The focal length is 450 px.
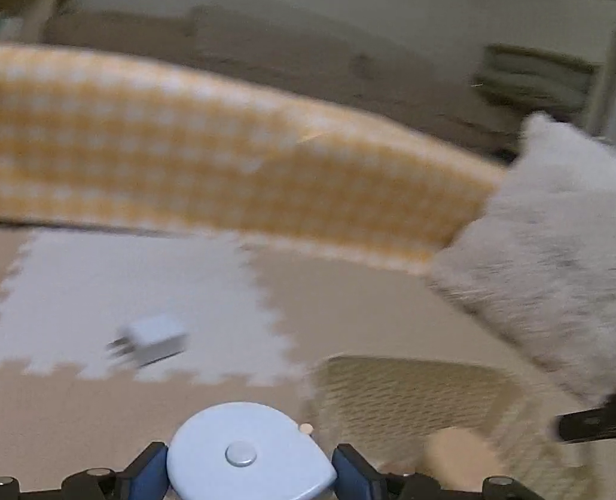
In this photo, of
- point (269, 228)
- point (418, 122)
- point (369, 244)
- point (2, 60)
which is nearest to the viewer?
point (2, 60)

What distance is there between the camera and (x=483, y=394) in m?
0.318

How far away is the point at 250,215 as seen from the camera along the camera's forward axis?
2.032 feet

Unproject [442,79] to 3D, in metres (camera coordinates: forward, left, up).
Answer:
(2.246, -0.740, 0.958)

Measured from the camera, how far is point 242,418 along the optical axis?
14.1 cm

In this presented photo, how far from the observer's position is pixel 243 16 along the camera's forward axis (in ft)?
5.914

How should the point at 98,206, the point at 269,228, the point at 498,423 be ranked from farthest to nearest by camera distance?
the point at 269,228 > the point at 98,206 > the point at 498,423

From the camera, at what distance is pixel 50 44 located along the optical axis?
1.289 meters

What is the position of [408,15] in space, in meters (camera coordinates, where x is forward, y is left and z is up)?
(2.035, -0.539, 1.231)

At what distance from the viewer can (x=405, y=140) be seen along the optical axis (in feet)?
2.101

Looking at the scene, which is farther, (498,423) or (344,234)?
(344,234)

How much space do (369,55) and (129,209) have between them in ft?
6.134

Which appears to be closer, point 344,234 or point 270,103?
point 270,103

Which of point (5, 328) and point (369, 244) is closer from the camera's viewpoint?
point (5, 328)

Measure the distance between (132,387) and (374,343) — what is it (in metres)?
0.277

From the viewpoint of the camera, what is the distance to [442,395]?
12.20 inches

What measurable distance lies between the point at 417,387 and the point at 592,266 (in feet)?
1.378

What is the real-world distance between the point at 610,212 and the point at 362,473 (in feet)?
2.071

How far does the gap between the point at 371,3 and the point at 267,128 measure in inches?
71.58

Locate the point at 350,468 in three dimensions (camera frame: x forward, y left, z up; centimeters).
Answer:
(11.6, -1.3, -6.1)

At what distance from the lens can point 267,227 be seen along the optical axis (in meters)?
0.640

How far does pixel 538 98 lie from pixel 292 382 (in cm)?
198.4

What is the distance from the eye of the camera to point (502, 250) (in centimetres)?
64.1
